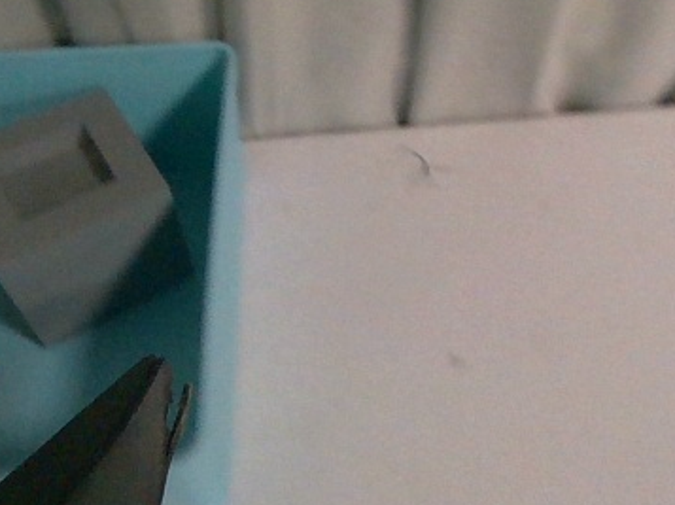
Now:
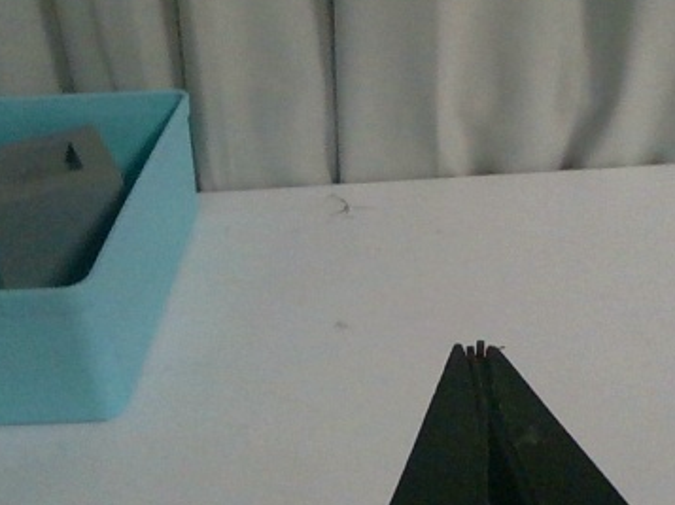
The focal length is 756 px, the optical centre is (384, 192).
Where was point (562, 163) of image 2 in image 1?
[668, 95]
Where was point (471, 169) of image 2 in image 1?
[564, 104]
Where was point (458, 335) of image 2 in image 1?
[591, 369]
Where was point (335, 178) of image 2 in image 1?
[401, 119]
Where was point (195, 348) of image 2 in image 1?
[285, 399]
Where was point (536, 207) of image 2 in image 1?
[648, 164]
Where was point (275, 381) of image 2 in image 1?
[391, 447]
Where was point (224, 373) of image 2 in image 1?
[328, 438]
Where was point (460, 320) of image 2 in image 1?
[590, 346]
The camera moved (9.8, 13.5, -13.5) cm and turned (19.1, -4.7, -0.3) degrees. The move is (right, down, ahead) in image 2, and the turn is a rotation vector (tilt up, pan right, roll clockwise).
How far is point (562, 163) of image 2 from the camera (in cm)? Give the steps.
Same point in image 1: (668, 95)
Lens distortion: small
Corrected for the turn = (668, 95) rotated by (-19.1, 4.7, 0.3) degrees = (746, 353)
Disparity in y = 353 - 163 = 190 px
Pixels from centre = 353 - 192 = 161 px
Depth = (focal length · move down - pixels from centre · move ahead) / disparity = (756 · 13.5 - 161 · (-13.5)) / 190 = (10206 - (-2173.5)) / 190 = 12379.5 / 190 = 65.2 cm
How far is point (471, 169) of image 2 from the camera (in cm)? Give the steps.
Same point in image 1: (564, 104)
Lens distortion: small
Corrected for the turn = (564, 104) rotated by (-19.1, 4.7, 0.3) degrees = (635, 361)
Disparity in y = 361 - 169 = 192 px
Pixels from centre = 361 - 192 = 169 px
Depth = (focal length · move down - pixels from centre · move ahead) / disparity = (756 · 13.5 - 169 · (-13.5)) / 192 = (10206 - (-2281.5)) / 192 = 12487.5 / 192 = 65.0 cm
